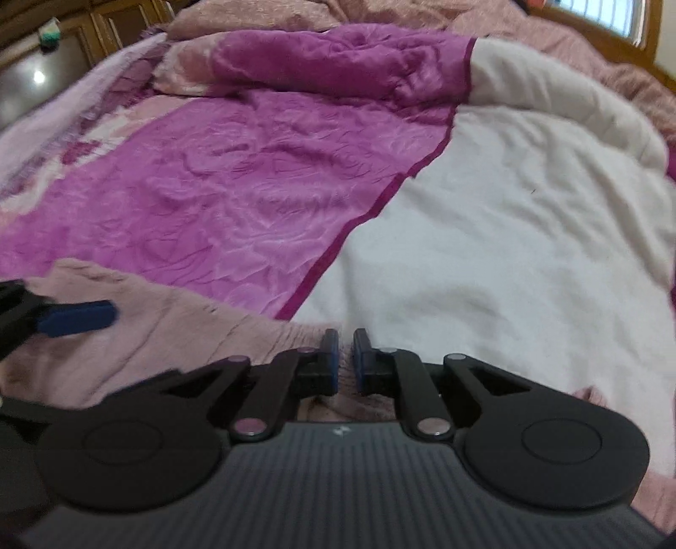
Q1. How much farther off is the surface at column 155, row 49 than the surface at column 96, row 383?
A1. 35.6 centimetres

Q2. i need the depth for the surface at column 173, row 335
A2. 15.4 centimetres

Q3. Estimate the true distance between the surface at column 147, row 281 and the surface at column 96, row 383.
A3. 7.5 centimetres

Q4. Please report the distance between the lens and the surface at column 110, row 340.
A4. 14.6 centimetres

